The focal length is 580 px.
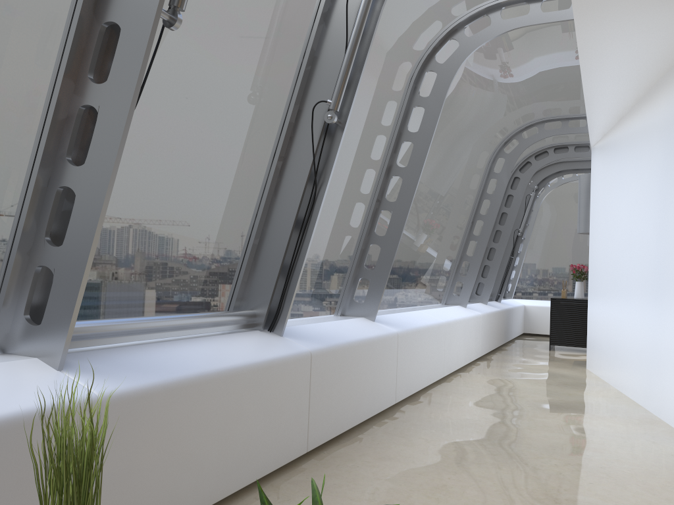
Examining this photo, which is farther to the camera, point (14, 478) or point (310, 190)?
point (310, 190)

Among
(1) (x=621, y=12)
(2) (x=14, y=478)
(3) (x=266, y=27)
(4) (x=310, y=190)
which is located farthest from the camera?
(1) (x=621, y=12)

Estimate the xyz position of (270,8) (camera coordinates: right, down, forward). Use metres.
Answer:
(-0.34, -1.23, 2.94)

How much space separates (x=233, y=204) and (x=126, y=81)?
126 cm

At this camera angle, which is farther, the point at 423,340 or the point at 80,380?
the point at 423,340

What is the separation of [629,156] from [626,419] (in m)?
2.72

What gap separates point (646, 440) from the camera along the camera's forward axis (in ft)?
13.5

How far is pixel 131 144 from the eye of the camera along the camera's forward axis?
2.43 metres

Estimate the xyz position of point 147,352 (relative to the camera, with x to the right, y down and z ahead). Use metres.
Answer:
(-0.80, 0.43, 2.48)

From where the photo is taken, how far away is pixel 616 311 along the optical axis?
6.26m

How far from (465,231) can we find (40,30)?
657 centimetres

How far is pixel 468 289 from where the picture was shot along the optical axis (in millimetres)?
7988

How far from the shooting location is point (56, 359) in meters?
2.03

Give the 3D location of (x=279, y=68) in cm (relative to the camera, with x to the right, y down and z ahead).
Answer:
(-31, -100, 315)

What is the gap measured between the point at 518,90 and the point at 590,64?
166cm

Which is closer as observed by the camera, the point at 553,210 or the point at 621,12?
the point at 621,12

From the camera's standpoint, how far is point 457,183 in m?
6.87

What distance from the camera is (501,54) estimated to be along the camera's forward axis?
5475 mm

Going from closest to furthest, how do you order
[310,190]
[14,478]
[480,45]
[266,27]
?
[14,478] < [266,27] < [310,190] < [480,45]

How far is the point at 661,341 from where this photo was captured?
191 inches

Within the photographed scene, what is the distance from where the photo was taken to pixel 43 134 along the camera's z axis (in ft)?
6.71

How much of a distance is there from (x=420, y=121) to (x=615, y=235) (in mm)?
2754

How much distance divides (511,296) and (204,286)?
1034cm
